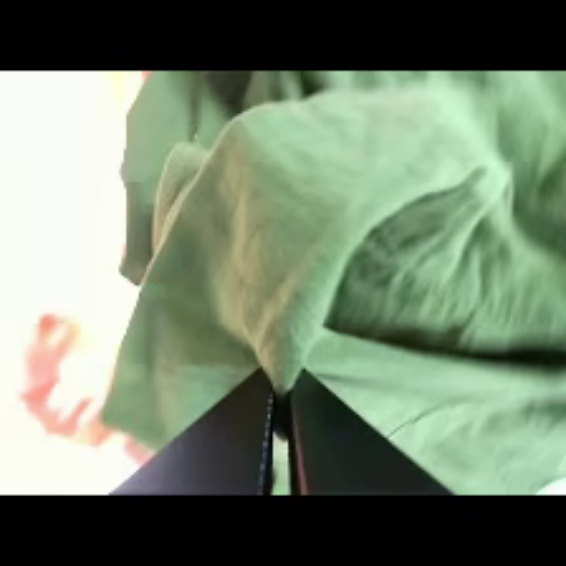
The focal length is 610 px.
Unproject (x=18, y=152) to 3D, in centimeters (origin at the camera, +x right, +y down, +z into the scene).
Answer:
(-9.6, -5.5, 23.9)

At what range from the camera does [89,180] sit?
0.256 metres

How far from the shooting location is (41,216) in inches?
9.79

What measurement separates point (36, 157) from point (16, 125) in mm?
14

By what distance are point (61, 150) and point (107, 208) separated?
3.0 centimetres

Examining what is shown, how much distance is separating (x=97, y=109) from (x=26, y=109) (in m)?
0.028

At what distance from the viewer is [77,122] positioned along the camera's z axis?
249 mm

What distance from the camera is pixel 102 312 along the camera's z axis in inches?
10.60

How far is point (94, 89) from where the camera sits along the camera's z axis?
0.819 ft

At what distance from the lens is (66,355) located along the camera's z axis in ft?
0.871

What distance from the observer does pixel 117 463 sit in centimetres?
28.7

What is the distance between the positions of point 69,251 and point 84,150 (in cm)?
4.3

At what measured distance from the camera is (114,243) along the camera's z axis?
26.6 cm

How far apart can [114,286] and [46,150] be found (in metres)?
0.064

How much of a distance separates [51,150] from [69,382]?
0.329 ft

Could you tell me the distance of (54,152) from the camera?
246 mm

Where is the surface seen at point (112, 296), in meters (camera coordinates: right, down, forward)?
(-0.067, 0.002, 0.270)

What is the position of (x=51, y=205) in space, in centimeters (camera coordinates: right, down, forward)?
(-8.7, -3.6, 25.0)
